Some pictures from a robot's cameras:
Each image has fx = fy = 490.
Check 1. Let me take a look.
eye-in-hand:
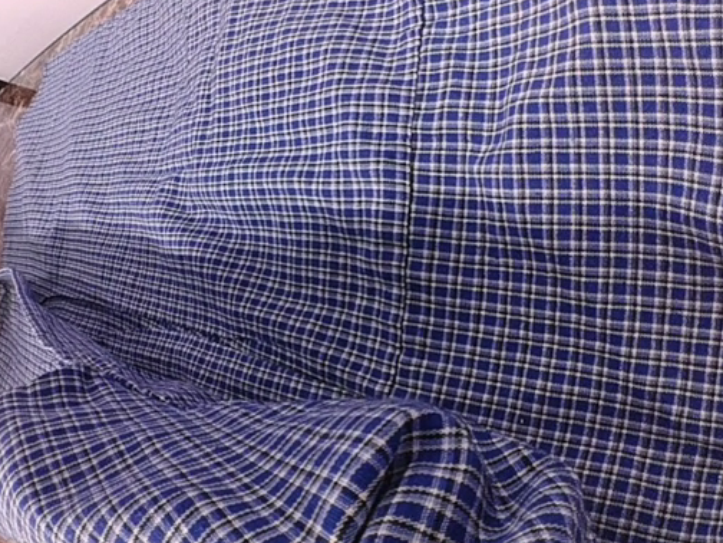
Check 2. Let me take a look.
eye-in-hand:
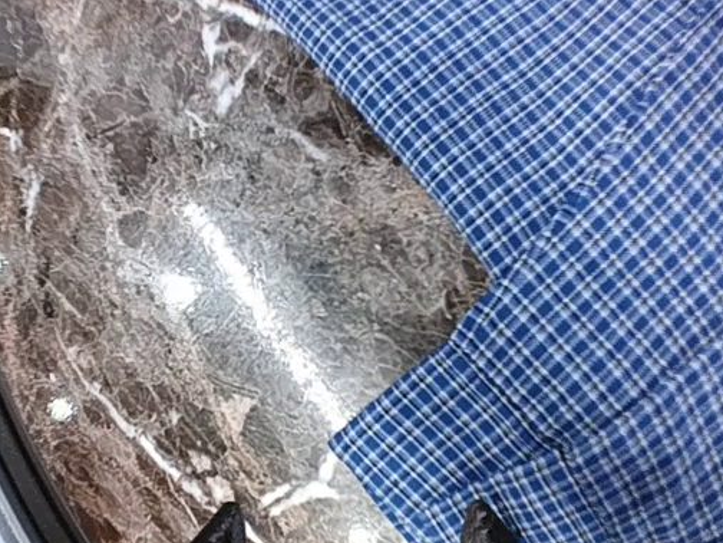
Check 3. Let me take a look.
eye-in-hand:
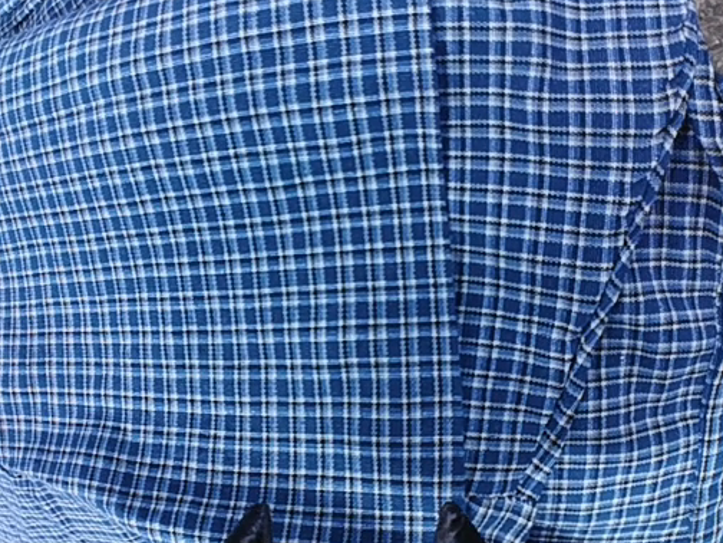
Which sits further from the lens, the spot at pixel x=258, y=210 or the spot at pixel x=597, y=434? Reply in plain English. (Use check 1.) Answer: From the camera's viewpoint, the farther of the spot at pixel x=597, y=434 and the spot at pixel x=258, y=210 is the spot at pixel x=258, y=210.
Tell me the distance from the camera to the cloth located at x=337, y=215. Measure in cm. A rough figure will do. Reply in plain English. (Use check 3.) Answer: From the lens, the cloth located at x=337, y=215 is about 11 cm away.
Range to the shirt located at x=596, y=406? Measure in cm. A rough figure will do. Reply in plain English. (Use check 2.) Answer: Seen from the camera, the shirt located at x=596, y=406 lies at a depth of 12 cm.
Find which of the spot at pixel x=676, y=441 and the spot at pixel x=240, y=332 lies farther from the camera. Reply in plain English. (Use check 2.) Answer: Comparing how far the spot at pixel x=676, y=441 and the spot at pixel x=240, y=332 are from the camera, the farther is the spot at pixel x=240, y=332.
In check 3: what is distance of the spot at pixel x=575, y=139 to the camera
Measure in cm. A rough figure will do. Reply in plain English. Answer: From the lens, the spot at pixel x=575, y=139 is about 9 cm away.
